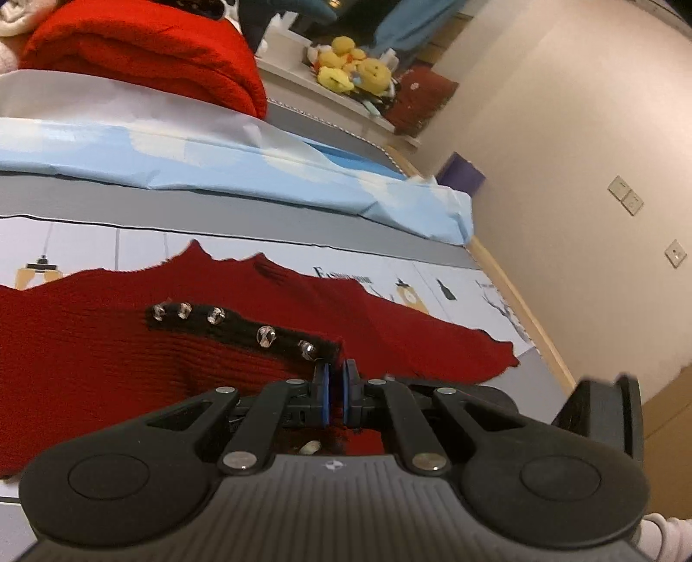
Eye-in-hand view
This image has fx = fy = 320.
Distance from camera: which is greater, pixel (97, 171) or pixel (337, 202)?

pixel (337, 202)

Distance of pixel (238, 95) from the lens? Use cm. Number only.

52.4

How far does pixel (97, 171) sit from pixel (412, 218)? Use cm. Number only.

76.8

